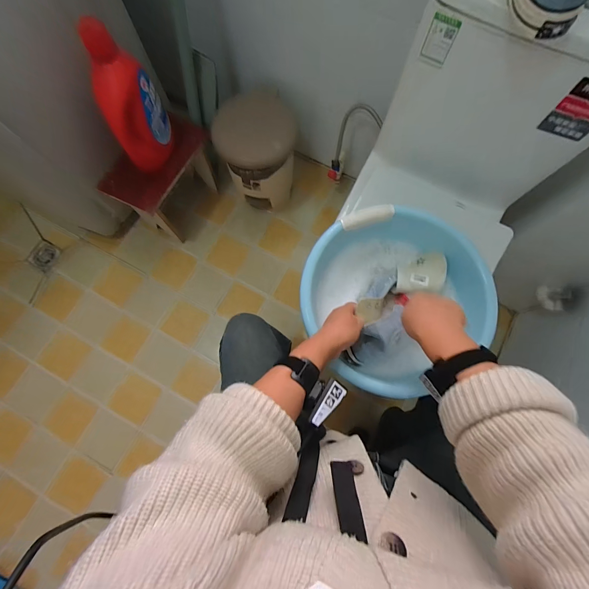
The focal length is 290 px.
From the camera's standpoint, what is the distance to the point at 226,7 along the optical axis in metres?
0.90

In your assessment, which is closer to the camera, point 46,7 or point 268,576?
point 268,576

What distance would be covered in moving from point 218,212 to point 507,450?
3.926ft

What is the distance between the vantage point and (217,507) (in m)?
0.25

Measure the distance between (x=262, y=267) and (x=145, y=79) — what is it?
66.7 cm

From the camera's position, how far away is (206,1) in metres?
0.86

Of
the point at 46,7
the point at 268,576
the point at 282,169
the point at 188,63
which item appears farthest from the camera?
the point at 282,169

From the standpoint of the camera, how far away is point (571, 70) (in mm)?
453

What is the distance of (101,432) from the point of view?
0.97m

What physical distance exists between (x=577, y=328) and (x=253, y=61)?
1363 mm

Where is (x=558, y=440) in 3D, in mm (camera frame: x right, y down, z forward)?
(230, 128, 255)

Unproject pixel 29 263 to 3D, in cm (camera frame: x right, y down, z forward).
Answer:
(-106.8, -12.3, 117.6)

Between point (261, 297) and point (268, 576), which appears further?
point (261, 297)

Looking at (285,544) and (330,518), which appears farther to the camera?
(330,518)

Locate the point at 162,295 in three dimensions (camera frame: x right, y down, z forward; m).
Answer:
(-0.520, 0.002, 1.146)

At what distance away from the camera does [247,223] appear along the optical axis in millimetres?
1209

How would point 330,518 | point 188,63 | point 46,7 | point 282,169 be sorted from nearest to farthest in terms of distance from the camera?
1. point 330,518
2. point 46,7
3. point 188,63
4. point 282,169

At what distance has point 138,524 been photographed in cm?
22.8

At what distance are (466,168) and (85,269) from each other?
4.619ft

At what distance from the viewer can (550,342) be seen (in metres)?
0.91

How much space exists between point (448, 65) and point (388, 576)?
90.8 centimetres

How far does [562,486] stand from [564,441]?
38mm

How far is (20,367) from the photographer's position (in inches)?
47.29
